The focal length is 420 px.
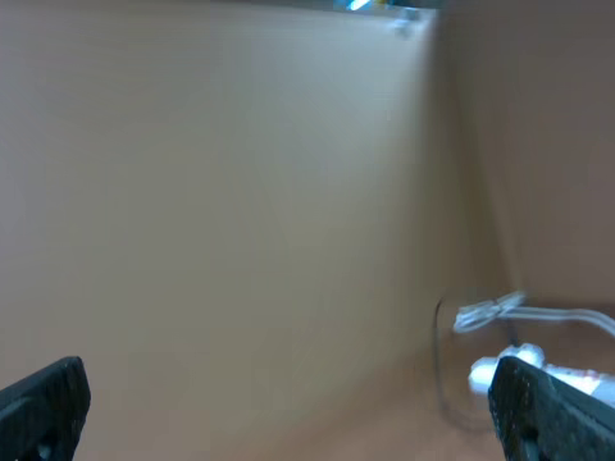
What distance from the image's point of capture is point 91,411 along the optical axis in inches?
22.40

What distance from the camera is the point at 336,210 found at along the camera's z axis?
0.791 meters

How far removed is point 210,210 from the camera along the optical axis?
665 millimetres

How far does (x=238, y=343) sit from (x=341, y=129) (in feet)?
1.435

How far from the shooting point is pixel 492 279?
3.336 ft

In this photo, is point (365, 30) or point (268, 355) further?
point (365, 30)

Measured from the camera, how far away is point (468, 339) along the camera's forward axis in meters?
0.809

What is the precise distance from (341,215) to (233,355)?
0.321m

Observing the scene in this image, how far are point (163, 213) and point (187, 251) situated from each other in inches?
2.76

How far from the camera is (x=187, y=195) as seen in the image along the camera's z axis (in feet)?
2.121

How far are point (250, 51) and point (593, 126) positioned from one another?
0.698 metres

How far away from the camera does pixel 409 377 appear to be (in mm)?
711

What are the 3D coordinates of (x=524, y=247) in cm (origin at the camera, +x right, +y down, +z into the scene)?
(52.9, 4.2, 102.7)

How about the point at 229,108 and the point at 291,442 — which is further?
the point at 229,108

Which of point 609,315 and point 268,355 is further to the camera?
point 609,315

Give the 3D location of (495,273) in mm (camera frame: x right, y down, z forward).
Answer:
(456, 104, 1023)

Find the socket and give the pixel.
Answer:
(581, 379)

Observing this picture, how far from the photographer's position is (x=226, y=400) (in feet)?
2.192
